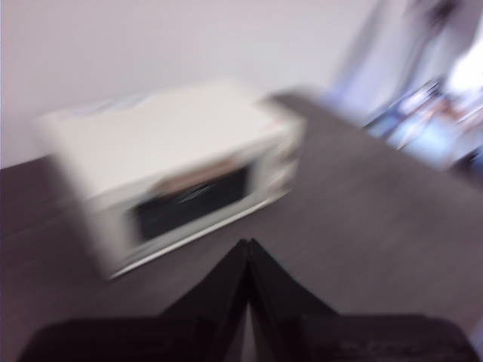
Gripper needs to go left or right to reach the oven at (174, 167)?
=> My answer: left.
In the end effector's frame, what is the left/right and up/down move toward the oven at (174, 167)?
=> Go 4.0 in left and 3.0 in down.
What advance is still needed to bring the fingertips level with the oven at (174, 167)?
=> Close to 13.7 in.
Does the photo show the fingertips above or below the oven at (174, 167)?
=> The fingertips appear below the oven at (174, 167) in the photo.
